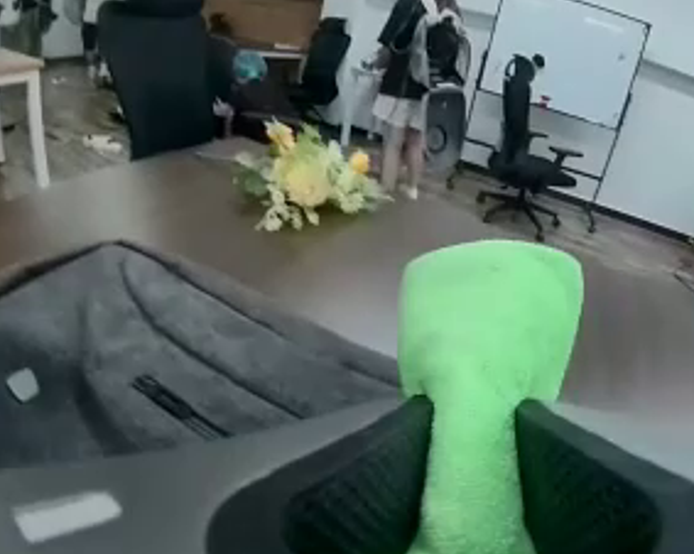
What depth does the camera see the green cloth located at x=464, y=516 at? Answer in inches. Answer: ~3.6 in
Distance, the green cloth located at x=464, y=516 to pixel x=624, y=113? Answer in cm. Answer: ~311.4 cm
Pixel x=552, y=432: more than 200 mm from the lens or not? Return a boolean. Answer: false
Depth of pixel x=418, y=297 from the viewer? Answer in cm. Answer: ~12.7 cm
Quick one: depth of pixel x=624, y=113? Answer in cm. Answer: ~208.7 cm
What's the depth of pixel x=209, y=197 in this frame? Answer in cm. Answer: ~55.0 cm
